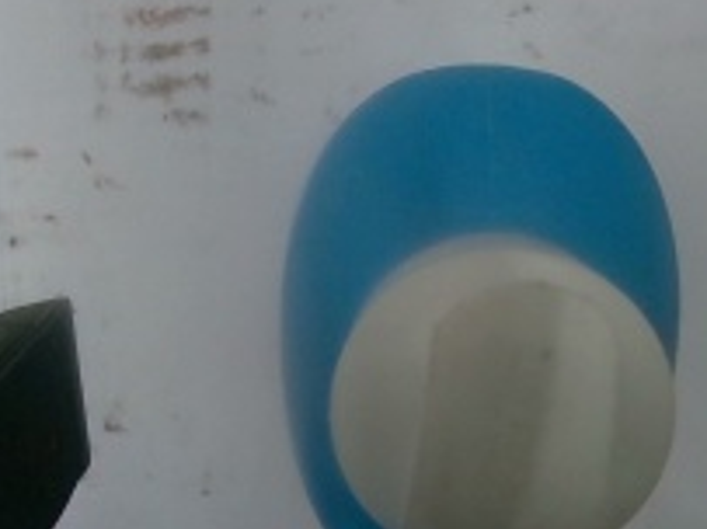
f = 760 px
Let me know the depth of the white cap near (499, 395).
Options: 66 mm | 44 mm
66 mm
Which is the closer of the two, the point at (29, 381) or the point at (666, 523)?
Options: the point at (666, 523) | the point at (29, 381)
the point at (29, 381)
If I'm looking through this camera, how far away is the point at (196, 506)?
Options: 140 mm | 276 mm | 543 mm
276 mm
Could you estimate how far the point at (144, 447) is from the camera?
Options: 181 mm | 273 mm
273 mm
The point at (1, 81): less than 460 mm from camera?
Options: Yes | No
Yes
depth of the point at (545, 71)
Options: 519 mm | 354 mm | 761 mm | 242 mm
242 mm
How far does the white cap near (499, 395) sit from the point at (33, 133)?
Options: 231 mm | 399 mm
231 mm
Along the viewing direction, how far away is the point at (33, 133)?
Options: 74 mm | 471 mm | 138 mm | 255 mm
255 mm
